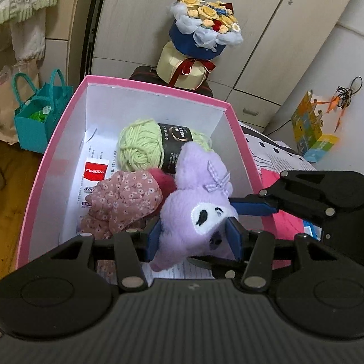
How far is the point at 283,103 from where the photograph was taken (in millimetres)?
1097

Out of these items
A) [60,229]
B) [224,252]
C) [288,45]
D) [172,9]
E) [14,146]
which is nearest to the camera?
[224,252]

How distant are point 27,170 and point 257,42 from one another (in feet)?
4.307

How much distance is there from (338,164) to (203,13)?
759 millimetres

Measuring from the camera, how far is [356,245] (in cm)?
9.4

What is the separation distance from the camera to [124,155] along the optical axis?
0.797 feet

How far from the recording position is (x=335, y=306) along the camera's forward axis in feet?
0.129

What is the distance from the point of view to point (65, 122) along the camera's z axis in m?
0.180

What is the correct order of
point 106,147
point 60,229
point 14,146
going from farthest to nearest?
point 14,146 > point 106,147 > point 60,229

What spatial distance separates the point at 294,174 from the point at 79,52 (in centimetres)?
119.9

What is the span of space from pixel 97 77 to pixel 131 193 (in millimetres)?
153

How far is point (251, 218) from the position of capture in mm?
208

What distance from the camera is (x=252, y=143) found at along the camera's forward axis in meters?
0.459

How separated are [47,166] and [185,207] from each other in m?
0.119

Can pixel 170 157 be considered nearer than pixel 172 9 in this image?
Yes

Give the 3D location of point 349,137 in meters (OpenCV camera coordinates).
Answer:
(0.680, -0.173, 0.631)

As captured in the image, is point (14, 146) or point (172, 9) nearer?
point (172, 9)

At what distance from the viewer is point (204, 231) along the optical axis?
0.143 meters

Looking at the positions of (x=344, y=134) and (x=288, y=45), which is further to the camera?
(x=288, y=45)

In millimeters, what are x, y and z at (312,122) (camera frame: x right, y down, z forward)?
(530, -239, 703)

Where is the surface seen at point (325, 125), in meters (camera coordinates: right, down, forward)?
(0.560, -0.218, 0.657)

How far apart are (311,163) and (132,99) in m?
0.884

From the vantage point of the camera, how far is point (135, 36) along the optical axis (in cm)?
70.2
